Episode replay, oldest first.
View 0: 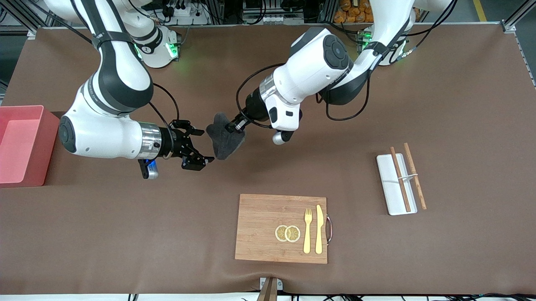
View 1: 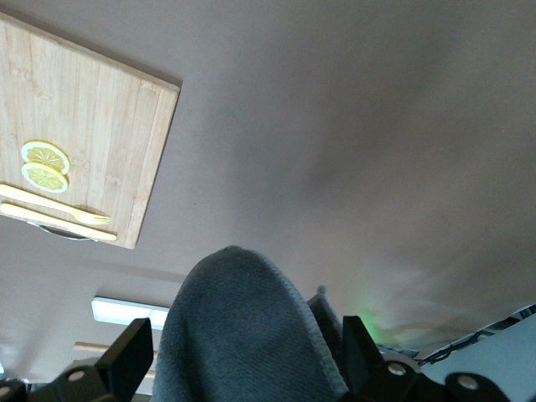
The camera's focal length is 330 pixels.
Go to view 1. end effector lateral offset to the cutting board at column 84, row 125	Left 21.8 cm.
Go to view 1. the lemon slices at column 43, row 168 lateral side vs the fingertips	Left.
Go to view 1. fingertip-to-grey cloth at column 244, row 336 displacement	Left 0.3 cm; down 1.5 cm; forward 1.2 cm.
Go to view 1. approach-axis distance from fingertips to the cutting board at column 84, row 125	25.7 cm.
